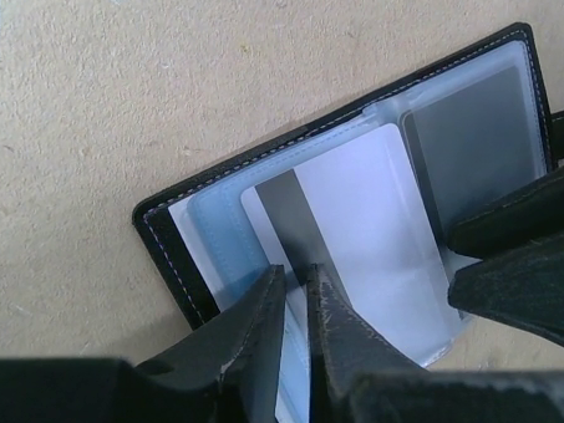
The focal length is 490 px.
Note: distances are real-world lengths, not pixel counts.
- pixel x=452, y=326–pixel x=52, y=385 distance: 0.171 meters
- pixel x=171, y=283 or pixel x=452, y=326 farther away: pixel x=452, y=326
- depth of pixel x=52, y=385: 0.034 meters
- range to pixel x=407, y=329: 0.172 meters
